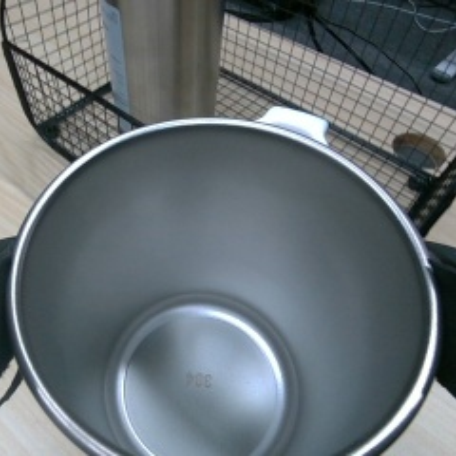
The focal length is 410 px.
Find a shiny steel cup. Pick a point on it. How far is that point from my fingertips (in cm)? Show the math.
Where the fingertips would meet: pixel (206, 251), depth ~ 11.2 cm
Shiny steel cup: pixel (223, 304), depth ~ 12.8 cm
Forward = object depth - fingertip depth = 12.8 - 11.2 = 1.6 cm
Right of the fingertips ~ 0.6 cm
Down from the fingertips ~ 1.7 cm
Total distance = sqrt(forward**2 + right**2 + down**2) = sqrt(1.6**2 + 0.6**2 + 1.7**2) = 2.4 cm
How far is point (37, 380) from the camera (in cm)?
7.2
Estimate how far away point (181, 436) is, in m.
0.104
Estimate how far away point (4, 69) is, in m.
0.469
